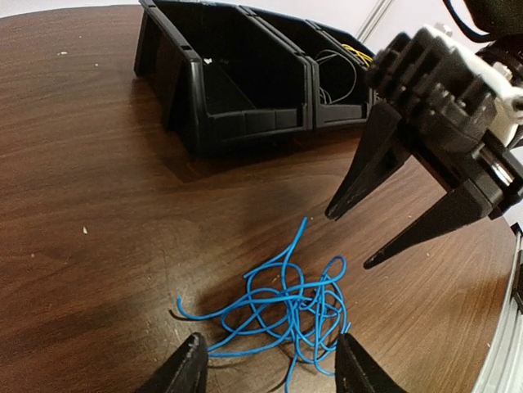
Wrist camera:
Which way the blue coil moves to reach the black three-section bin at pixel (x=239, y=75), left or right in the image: left.
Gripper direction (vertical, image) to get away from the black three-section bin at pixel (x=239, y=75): down.
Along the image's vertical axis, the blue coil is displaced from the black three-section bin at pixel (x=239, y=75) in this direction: down.
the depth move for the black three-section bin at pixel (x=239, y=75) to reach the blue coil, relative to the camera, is closer
